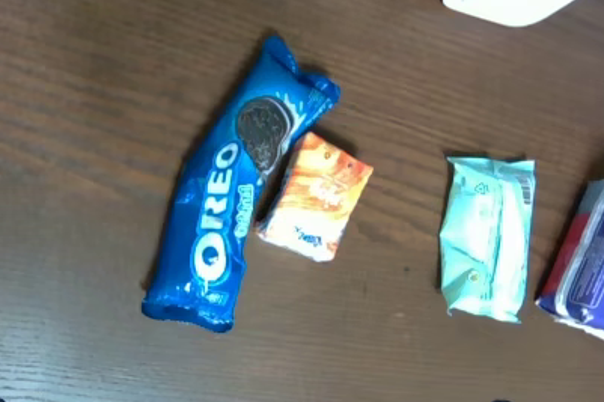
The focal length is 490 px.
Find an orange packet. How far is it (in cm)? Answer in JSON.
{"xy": [326, 176], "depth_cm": 31.4}
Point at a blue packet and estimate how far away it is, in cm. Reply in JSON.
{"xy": [283, 100], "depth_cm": 30.2}
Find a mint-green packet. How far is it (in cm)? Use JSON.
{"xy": [487, 225], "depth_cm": 35.9}
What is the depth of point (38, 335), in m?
0.305
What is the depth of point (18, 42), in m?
0.287
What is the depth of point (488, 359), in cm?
40.5
